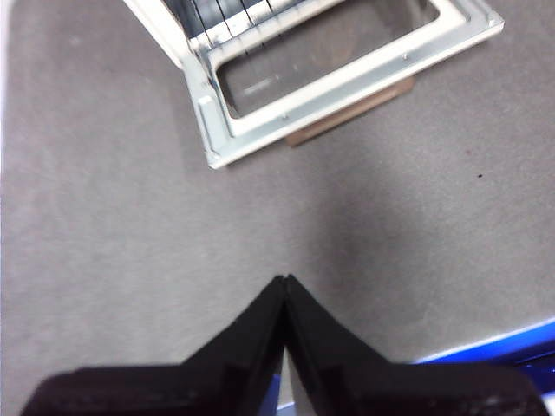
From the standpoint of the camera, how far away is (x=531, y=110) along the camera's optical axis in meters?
0.35

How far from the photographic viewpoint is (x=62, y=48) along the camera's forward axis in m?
0.60

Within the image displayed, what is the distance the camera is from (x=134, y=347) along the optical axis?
39.3cm

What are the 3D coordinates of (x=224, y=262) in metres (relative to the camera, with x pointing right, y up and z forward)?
(-0.060, -0.054, 0.395)

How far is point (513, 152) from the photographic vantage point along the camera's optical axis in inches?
13.52

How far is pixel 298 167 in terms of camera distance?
1.330 feet

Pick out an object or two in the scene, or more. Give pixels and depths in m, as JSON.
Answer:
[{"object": "oven door", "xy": [347, 78], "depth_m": 0.368}, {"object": "grey table", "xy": [131, 261], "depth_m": 0.429}]

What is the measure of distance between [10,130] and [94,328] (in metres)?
0.35

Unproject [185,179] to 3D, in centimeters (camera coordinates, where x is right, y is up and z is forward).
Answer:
(-11.2, 3.3, 44.6)

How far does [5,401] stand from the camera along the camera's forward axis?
417 millimetres

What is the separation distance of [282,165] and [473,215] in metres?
0.19

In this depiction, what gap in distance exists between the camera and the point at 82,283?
0.44 m

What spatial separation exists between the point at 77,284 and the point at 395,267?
343 millimetres

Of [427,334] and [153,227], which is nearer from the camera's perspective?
[427,334]

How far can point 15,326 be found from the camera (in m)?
0.45

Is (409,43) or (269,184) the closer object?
(409,43)

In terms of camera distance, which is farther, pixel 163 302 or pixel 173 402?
pixel 163 302

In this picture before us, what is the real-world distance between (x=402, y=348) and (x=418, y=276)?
60mm
